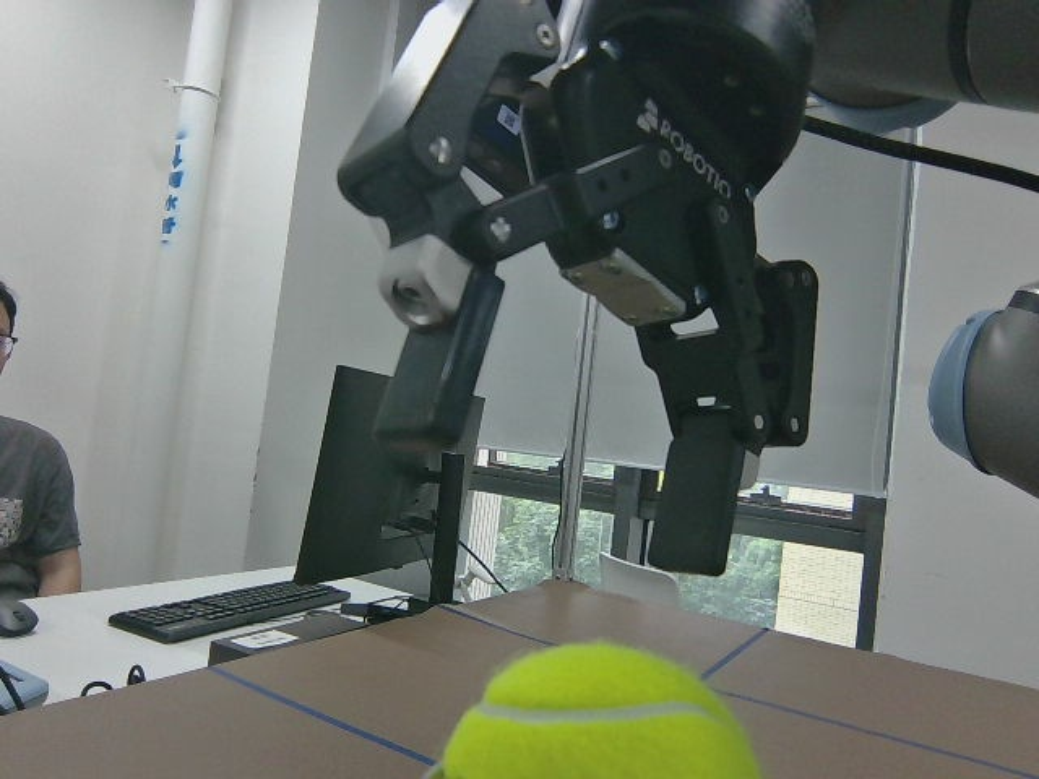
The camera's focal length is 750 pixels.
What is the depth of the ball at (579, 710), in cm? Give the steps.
Physical span: about 5.1 cm
Edge pixels: (468, 710), (728, 710)
Apparent span = 728 - 468 = 260 px
Distance from the camera = focal length * physical span / apparent span = 750 * 5.1 / 260 = 14.7 cm
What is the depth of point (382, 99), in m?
0.155
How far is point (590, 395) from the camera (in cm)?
148.1
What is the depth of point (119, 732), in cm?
62.0
